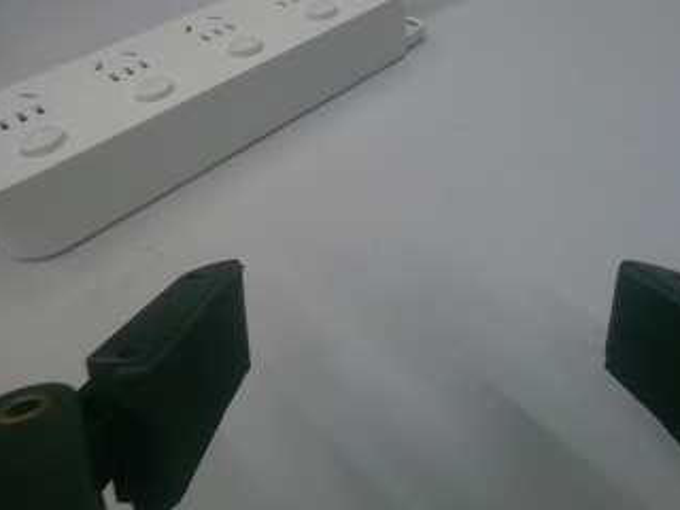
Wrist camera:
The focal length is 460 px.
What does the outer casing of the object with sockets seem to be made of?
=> It seems to be made of smooth, hard plastic.
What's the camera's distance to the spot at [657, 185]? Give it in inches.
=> About 6.3in.
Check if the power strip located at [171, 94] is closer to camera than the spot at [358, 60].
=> Yes
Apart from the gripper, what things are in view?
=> A power strip on a pale surface
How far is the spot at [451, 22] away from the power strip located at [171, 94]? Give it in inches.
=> approx 6.6in
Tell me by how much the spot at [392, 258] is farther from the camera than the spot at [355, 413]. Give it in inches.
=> Looks like 1.3in.
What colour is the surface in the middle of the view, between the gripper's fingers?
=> Pale grey or off-white
